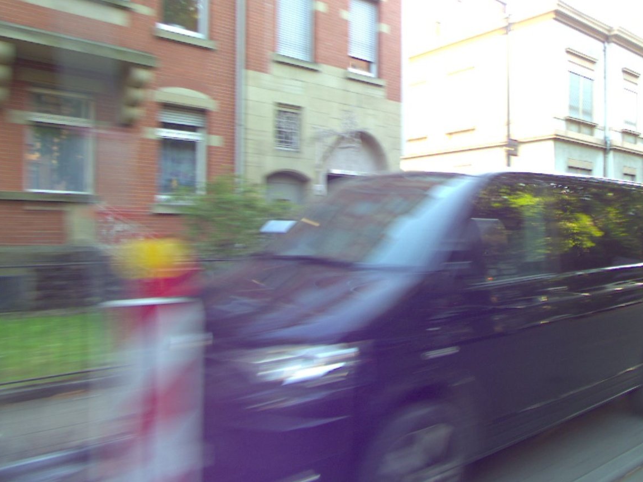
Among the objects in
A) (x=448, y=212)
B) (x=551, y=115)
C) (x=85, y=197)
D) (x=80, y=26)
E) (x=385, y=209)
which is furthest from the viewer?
(x=551, y=115)

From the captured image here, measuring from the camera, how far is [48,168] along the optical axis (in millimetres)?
11116

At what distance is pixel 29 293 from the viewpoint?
899 cm

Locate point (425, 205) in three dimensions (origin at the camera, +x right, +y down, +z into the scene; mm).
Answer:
(606, -198, 3174)

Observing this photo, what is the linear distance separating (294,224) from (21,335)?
4747 millimetres

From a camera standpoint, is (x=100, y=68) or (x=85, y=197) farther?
(x=85, y=197)

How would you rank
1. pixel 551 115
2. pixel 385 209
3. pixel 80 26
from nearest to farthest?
pixel 80 26
pixel 385 209
pixel 551 115

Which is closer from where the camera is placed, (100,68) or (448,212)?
(100,68)

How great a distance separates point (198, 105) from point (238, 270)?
9682 millimetres

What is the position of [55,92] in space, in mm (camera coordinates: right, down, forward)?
(-5008, -2704, 10797)

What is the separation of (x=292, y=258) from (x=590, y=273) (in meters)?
1.96

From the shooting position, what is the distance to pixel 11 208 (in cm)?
896

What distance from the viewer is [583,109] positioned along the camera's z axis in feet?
72.1

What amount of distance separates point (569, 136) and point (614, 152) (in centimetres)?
353

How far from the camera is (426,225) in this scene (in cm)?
304

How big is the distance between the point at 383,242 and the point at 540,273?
3.28ft

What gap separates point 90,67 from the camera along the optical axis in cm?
229

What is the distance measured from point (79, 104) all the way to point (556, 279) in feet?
34.6

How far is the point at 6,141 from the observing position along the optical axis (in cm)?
1014

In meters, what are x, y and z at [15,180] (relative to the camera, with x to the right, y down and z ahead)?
(-5.43, -1.05, 10.24)

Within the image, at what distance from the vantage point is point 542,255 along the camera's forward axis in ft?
11.2

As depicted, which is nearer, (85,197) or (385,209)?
(385,209)

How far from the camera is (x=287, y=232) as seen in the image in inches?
148
